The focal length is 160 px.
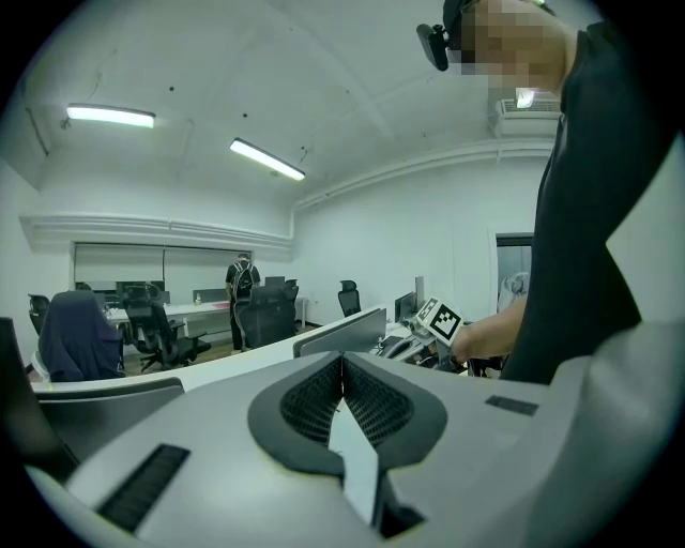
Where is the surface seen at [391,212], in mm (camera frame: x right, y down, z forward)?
(854, -1050, 2636)

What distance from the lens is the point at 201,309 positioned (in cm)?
200.6

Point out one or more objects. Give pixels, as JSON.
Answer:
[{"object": "paper", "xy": [354, 455]}]

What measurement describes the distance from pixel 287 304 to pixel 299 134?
2541 mm

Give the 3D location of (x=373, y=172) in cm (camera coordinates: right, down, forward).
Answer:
(51.4, -165.2, 239.2)

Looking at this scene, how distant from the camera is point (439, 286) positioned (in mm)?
2205

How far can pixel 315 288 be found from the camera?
3.694m

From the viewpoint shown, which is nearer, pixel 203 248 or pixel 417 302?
pixel 417 302

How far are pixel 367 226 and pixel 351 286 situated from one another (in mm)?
1188

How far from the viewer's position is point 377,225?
2.795 metres

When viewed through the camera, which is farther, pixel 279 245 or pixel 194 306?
pixel 279 245

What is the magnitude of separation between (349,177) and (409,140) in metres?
1.317

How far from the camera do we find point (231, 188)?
2.820 m

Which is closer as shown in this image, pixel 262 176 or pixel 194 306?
pixel 194 306

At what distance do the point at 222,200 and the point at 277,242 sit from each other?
151.9cm

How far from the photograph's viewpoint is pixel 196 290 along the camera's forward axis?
7.577 feet

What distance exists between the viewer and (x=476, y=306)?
1.879 meters

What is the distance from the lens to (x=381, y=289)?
2.763 m
